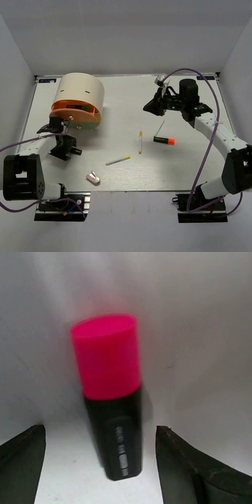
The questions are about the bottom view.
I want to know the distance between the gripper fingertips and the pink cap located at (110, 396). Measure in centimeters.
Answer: 3.4 cm
